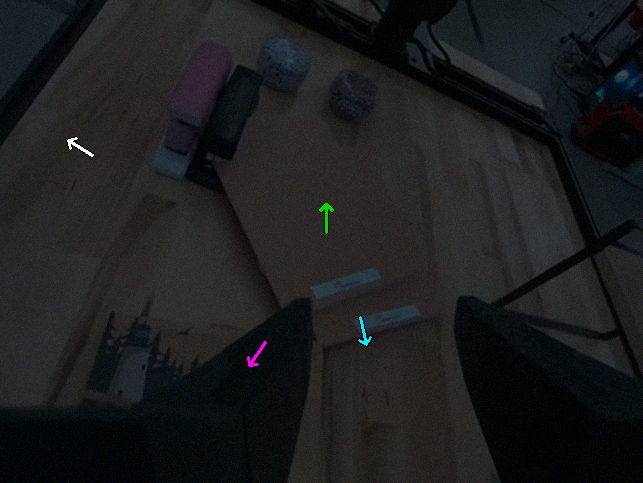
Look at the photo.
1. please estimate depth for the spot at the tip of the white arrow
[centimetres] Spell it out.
thirty-eight centimetres
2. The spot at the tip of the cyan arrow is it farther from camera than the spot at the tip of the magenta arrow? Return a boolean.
true
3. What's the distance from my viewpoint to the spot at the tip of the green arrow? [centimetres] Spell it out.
forty-seven centimetres
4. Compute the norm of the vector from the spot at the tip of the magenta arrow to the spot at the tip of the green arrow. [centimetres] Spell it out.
forty centimetres
